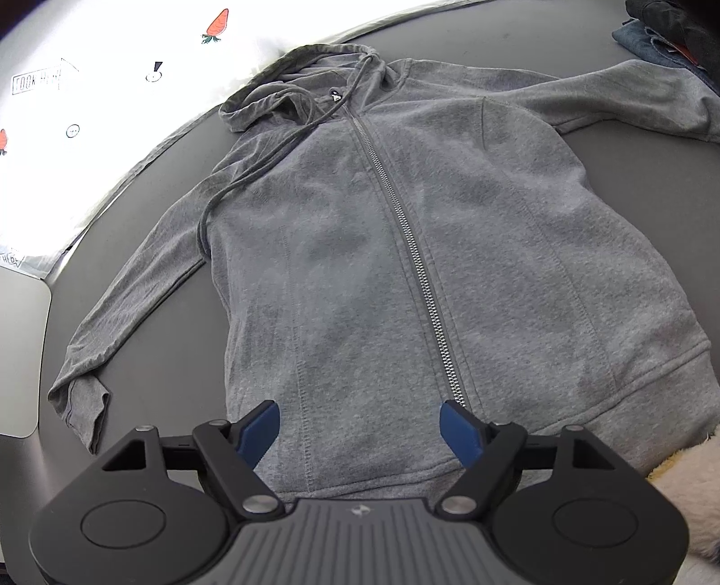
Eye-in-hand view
- camera-nearest of pixel [474, 146] and pixel [546, 193]: pixel [546, 193]
- pixel [243, 209] distance to camera: 32.2 centimeters
- nearest pick (pixel [541, 78], pixel [619, 239]): pixel [619, 239]
- nearer item, pixel [266, 303] vs pixel [248, 128]: pixel [266, 303]
- range pixel [248, 128] to pixel [243, 209]: 18.1 centimeters
